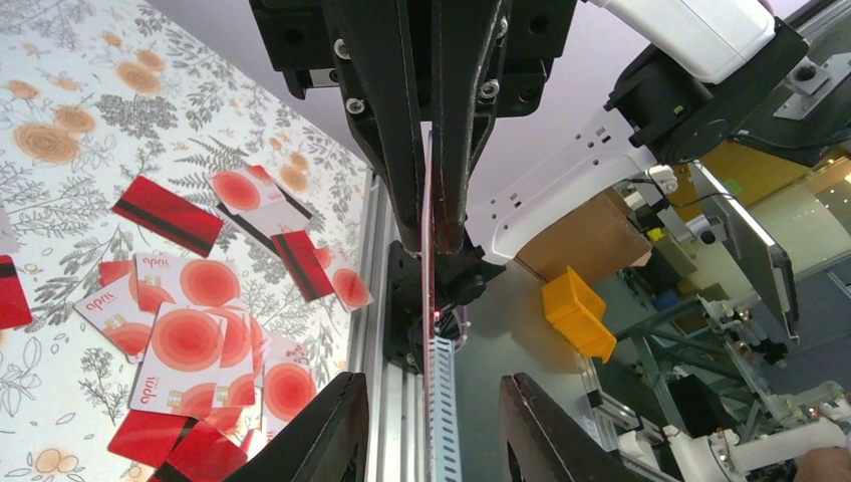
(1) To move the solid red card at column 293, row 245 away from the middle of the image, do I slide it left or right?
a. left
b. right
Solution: a. left
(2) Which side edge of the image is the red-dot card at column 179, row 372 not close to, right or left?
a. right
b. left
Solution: a. right
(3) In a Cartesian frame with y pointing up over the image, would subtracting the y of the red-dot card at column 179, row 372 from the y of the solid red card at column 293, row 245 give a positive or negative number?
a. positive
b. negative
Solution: a. positive
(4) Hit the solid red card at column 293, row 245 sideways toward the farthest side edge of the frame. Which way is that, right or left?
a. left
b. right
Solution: b. right
